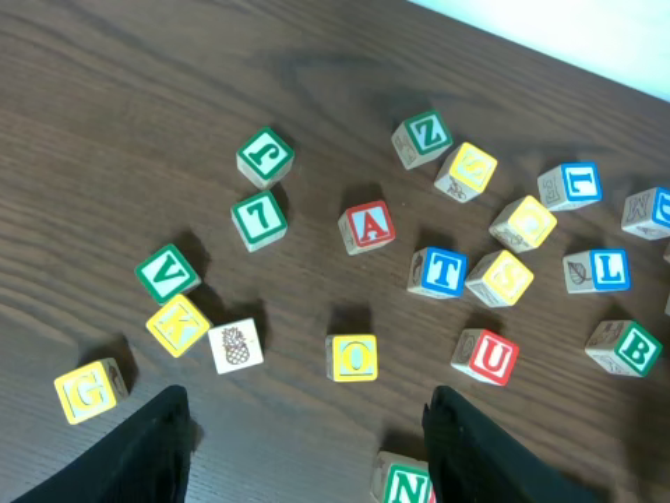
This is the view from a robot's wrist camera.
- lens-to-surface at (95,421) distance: 29.3 centimeters.
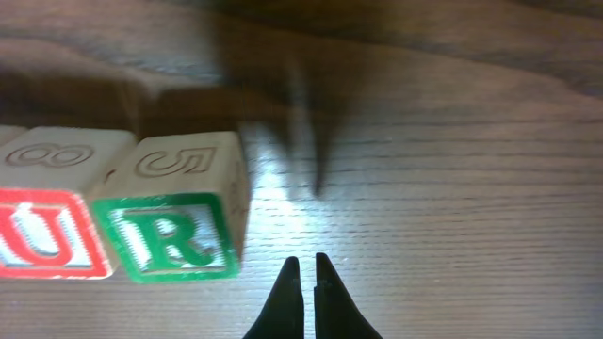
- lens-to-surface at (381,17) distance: 7.7 centimeters.
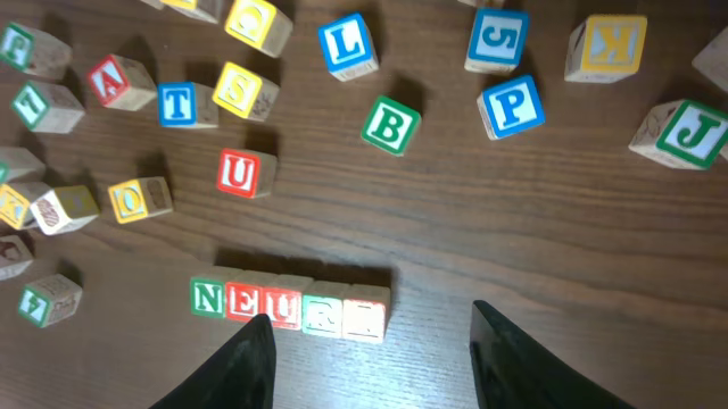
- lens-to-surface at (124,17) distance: 29.9 centimeters.
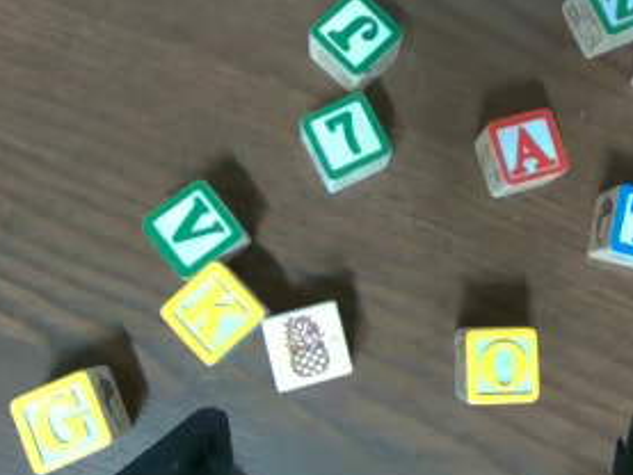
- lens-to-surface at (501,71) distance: 34.2 centimeters.
